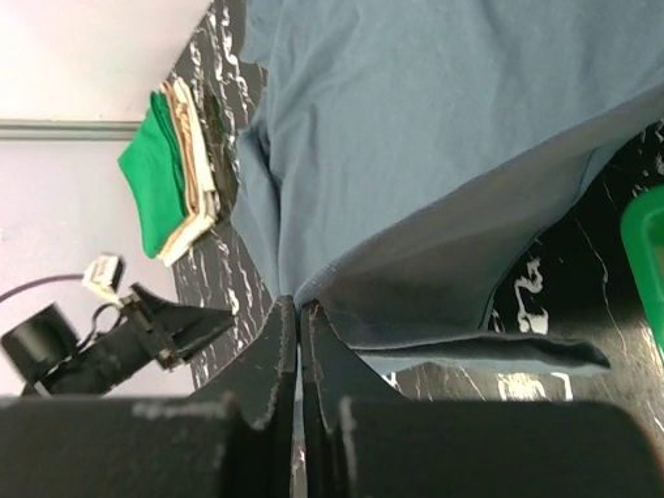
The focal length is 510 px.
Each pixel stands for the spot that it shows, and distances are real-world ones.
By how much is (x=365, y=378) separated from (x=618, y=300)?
277 mm

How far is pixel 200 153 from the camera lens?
759mm

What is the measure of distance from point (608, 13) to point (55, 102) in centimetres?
84.8

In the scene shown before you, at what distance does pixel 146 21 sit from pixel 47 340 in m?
0.465

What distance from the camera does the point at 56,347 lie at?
50.4 cm

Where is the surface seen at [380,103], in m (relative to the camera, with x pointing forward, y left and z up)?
(0.454, -0.042, 0.129)

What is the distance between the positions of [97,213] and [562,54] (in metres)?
0.848

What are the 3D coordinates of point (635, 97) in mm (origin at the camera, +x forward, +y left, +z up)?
(284, -166, 83)

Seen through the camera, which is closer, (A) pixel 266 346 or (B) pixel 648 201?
(A) pixel 266 346

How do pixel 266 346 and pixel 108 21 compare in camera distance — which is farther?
pixel 108 21

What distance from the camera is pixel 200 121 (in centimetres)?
76.7

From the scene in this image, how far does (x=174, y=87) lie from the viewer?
0.786 meters

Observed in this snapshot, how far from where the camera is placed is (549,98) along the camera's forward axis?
0.331 meters

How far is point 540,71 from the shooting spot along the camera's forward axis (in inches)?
13.13

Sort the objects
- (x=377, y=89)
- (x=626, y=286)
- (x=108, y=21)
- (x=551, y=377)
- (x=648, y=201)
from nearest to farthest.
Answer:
(x=648, y=201)
(x=626, y=286)
(x=551, y=377)
(x=377, y=89)
(x=108, y=21)

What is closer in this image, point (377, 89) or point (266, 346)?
point (266, 346)

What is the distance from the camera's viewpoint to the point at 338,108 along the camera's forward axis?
50.2 cm

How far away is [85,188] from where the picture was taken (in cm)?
93.3

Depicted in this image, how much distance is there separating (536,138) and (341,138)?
0.685 ft

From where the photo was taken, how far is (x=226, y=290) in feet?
2.485

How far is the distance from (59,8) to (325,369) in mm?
723

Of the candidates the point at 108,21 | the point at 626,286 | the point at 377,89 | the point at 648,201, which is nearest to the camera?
the point at 648,201

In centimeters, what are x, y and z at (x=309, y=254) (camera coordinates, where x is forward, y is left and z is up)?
(57.1, 2.5, -0.6)
